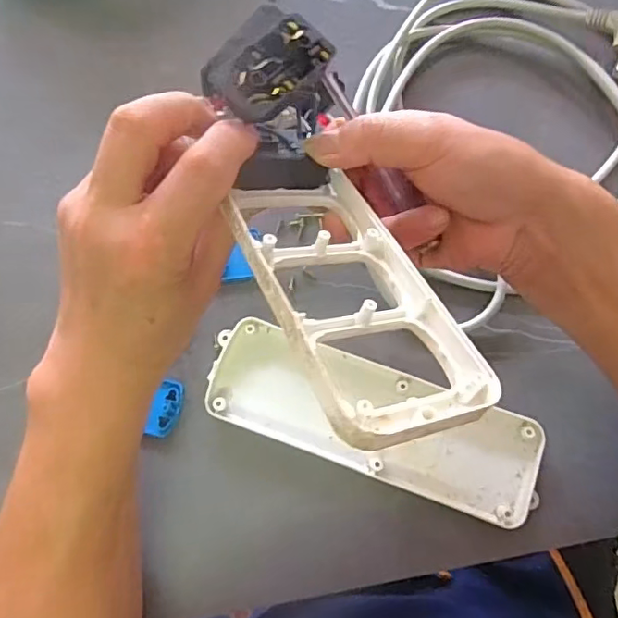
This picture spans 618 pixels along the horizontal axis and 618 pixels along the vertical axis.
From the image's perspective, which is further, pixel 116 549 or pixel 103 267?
pixel 116 549

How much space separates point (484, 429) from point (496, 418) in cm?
1.1

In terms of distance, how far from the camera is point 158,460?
1.147 ft

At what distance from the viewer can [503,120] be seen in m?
0.415

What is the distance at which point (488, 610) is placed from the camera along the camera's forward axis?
42.2cm

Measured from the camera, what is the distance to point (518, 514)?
0.332 m

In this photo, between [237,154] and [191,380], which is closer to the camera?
[237,154]

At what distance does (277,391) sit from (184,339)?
0.102 metres

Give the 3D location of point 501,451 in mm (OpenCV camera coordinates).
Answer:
(122, 90, 349)

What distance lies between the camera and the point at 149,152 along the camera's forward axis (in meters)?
0.228

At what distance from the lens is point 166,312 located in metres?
0.248

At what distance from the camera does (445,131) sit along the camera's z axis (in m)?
0.252

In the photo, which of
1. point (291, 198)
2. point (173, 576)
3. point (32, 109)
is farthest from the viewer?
point (32, 109)

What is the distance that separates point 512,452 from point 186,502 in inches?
8.06

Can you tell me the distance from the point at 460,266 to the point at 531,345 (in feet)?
0.367

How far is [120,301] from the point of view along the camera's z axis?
0.237 m

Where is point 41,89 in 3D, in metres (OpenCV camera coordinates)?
(-0.200, -0.166, 0.421)

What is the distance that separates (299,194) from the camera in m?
0.266

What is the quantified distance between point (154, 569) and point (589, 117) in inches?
16.83

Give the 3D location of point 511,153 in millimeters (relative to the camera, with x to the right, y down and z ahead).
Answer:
(95, -73, 254)

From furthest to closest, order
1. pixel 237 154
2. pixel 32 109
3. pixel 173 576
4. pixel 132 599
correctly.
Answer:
pixel 32 109
pixel 173 576
pixel 132 599
pixel 237 154

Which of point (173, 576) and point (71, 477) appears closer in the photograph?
point (71, 477)

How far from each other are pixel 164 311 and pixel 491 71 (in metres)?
0.322
